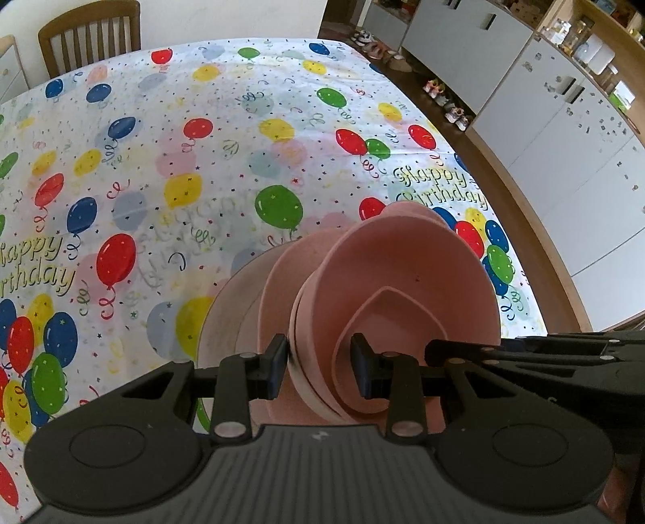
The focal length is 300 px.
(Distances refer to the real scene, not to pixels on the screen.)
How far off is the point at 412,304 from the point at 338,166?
8.58 inches

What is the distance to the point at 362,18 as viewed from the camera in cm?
220.6

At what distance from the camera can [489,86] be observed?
1504 mm

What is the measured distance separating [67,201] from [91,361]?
17.8 cm

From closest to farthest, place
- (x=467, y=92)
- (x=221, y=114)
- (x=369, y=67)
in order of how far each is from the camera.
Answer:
(x=221, y=114), (x=369, y=67), (x=467, y=92)

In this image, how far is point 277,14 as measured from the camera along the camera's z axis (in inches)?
35.61

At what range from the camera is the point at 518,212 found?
5.356ft

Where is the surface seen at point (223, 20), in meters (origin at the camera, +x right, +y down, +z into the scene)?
(-0.375, -0.977, 0.842)

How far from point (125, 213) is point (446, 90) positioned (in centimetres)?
242.3

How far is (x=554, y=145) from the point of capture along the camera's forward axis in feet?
4.118

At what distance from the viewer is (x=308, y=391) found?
0.415 ft

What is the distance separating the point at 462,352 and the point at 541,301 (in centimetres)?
171.9

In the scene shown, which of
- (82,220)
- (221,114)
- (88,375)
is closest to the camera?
(88,375)

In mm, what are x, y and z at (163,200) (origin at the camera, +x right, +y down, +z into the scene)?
(-154, -66, 264)

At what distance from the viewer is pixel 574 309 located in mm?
1394

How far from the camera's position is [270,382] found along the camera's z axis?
3.82 inches

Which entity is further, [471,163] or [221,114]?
[471,163]

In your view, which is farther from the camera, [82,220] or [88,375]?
[82,220]

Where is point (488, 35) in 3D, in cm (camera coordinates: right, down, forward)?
(112.0, -153.8, 129.8)

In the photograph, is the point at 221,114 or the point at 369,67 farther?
the point at 369,67

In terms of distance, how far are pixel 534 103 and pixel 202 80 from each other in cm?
186.5

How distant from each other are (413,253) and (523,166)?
6.418 feet

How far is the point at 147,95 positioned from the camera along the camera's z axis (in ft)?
1.069
